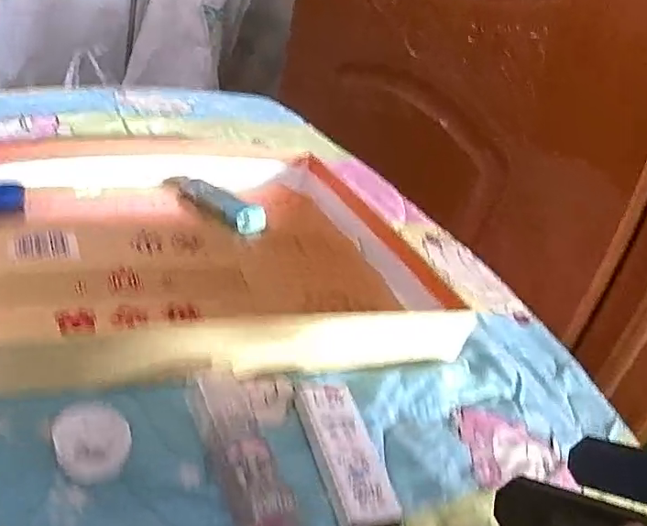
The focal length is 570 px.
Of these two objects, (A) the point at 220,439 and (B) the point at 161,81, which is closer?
(A) the point at 220,439

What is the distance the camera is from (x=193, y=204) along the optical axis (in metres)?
0.406

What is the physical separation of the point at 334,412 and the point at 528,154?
596 mm

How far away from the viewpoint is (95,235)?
322 mm

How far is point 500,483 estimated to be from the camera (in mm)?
258

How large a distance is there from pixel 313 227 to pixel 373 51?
2.200ft

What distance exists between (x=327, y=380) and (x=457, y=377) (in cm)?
8.6

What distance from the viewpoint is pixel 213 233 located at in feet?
1.205

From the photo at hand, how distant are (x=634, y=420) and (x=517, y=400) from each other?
0.430 metres

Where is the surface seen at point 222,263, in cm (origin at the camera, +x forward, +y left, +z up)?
(33.8, 6.1, 0.0)

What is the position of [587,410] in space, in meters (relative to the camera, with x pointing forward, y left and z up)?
(0.348, -0.186, -0.084)

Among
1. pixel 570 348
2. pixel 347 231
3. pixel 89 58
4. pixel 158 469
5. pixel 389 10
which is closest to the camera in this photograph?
pixel 158 469

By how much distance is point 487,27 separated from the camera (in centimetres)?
75.5

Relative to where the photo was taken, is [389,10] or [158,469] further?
[389,10]

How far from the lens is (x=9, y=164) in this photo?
14.36 inches

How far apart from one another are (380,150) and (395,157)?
3.9 centimetres

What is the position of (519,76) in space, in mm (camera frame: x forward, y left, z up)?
(721, -280, 265)

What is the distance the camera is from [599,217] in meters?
0.641

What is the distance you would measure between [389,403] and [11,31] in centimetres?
206.6

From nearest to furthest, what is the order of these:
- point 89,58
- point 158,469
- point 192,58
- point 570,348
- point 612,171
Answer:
1. point 158,469
2. point 612,171
3. point 570,348
4. point 89,58
5. point 192,58

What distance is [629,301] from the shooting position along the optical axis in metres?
0.643

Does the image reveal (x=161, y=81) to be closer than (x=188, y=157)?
No

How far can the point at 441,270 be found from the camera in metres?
0.441
